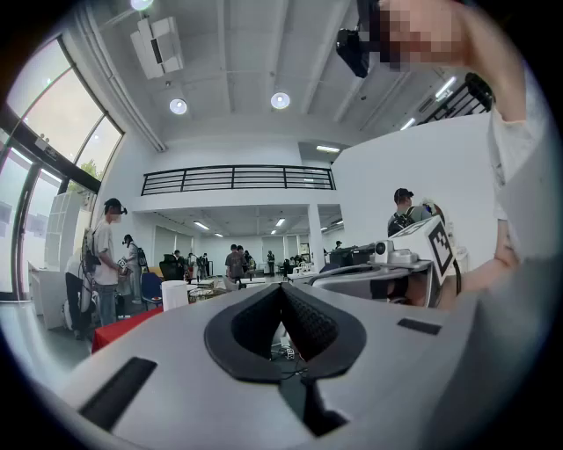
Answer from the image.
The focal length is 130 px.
The depth of the kettle at (174, 294) is 0.50 meters.
Subtracting the depth of the spot at (257, 152) from that of the spot at (206, 250) gives 1.96 meters.
In this image, the spot at (333, 177) is behind the spot at (314, 264) by roughly 0.51 meters.
